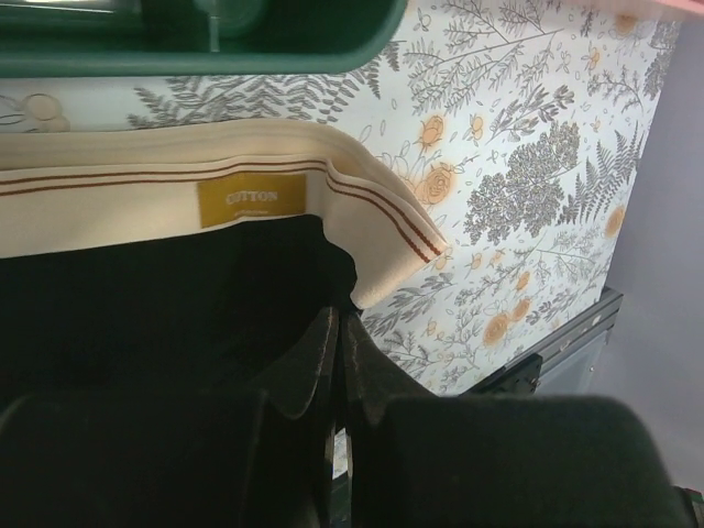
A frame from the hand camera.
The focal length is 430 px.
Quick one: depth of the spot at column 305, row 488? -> 61mm
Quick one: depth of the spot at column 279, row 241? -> 217mm
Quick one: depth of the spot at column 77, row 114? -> 168mm
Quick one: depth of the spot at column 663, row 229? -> 528mm
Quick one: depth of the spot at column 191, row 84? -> 187mm
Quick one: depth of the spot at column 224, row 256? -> 206mm
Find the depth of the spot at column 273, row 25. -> 184mm
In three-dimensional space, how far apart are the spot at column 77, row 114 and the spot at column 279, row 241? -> 100mm
